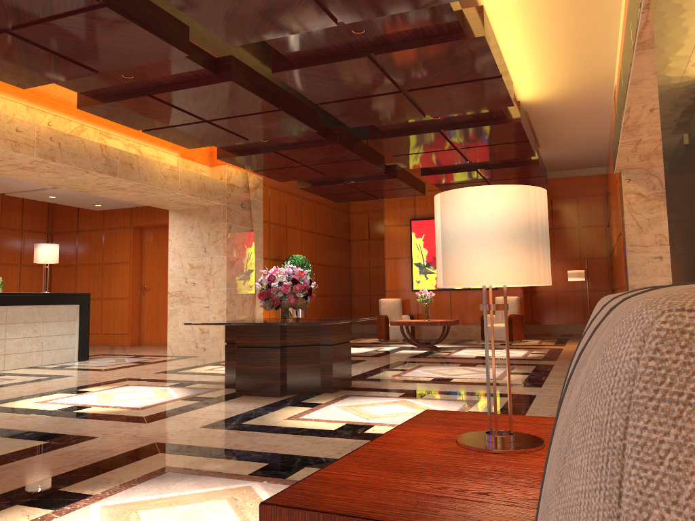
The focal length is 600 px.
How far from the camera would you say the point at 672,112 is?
2640 mm

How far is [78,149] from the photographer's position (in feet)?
26.0

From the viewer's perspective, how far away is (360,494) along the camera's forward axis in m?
1.32

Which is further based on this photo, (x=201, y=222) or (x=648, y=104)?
(x=201, y=222)

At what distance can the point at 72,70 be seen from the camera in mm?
6008

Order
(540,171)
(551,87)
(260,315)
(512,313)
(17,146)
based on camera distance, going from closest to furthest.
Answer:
(17,146)
(551,87)
(540,171)
(260,315)
(512,313)

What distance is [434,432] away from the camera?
6.28ft

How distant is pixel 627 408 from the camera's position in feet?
0.78

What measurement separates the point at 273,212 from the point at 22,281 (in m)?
5.99

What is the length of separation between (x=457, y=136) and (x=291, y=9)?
4.37m

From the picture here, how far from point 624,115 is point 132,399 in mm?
5684

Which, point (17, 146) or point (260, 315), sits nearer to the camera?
point (17, 146)

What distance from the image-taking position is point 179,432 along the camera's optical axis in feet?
14.6

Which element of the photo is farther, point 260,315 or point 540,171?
point 260,315

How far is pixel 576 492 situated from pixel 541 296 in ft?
52.4

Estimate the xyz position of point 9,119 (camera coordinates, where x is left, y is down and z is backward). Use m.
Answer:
(3.93, -1.36, -6.99)

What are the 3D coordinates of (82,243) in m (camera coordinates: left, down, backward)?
(6.20, 0.16, -14.07)

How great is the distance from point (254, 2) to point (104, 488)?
355cm

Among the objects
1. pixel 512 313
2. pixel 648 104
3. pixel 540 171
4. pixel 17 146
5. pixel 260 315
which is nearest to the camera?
pixel 648 104

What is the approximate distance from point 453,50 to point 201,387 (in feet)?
14.8

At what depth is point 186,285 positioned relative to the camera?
36.9ft

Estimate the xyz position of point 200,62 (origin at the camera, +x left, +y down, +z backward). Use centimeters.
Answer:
(151, -179, -618)

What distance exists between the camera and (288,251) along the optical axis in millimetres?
13945
